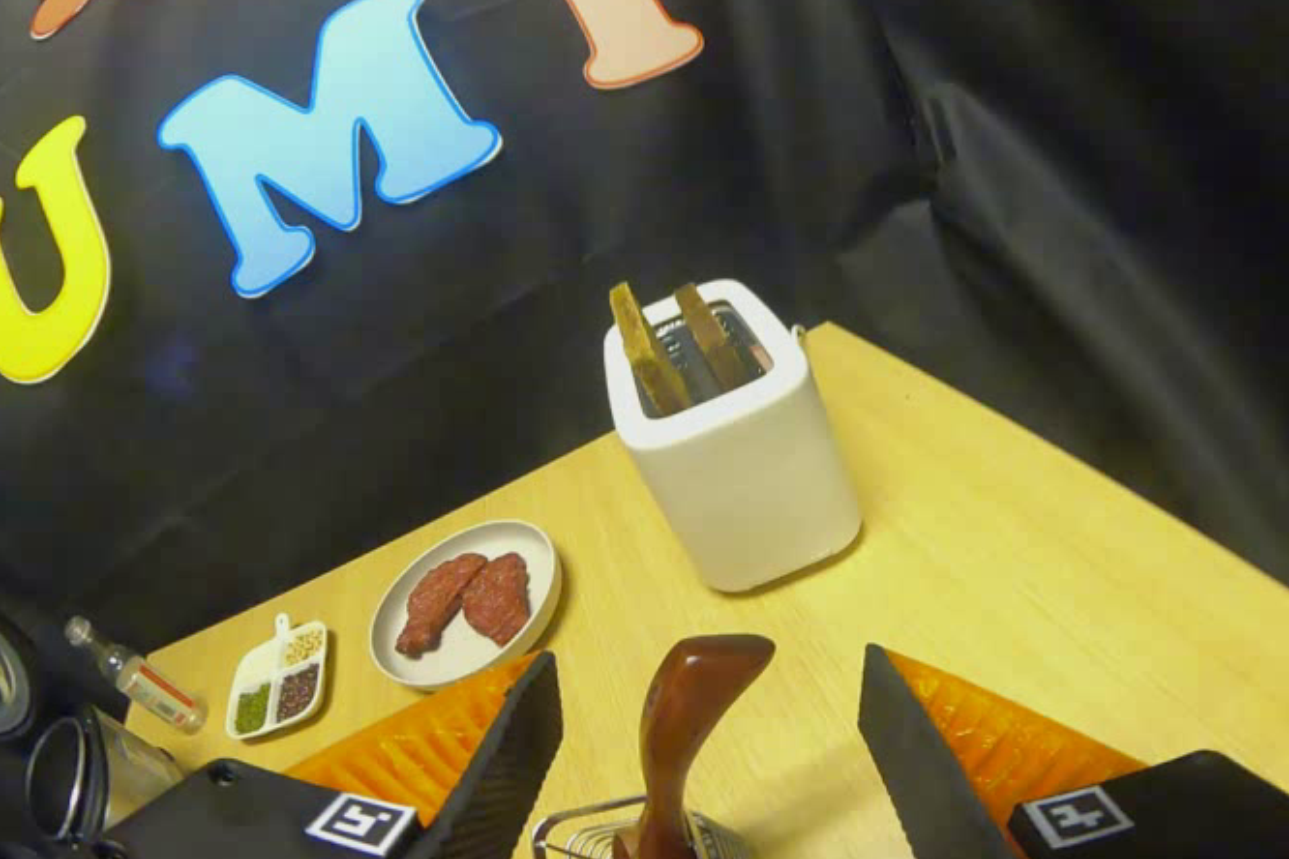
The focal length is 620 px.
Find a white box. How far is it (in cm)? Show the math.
Pixel: (736, 442)
Edges: (644, 479), (821, 396)
Size in pixels = √((821 - 644)² + (479 - 396)²) = 195 px
Real size ≈ 11.2 cm
Distance from the camera = focal length · real size / size in pixels = 620 · 11.2 / 195 = 35.6 cm
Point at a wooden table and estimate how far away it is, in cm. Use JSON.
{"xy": [1108, 606], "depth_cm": 28.1}
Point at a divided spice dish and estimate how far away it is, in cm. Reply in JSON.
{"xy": [281, 678], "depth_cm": 46.4}
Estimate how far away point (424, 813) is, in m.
0.069
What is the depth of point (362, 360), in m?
0.658
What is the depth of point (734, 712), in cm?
32.4
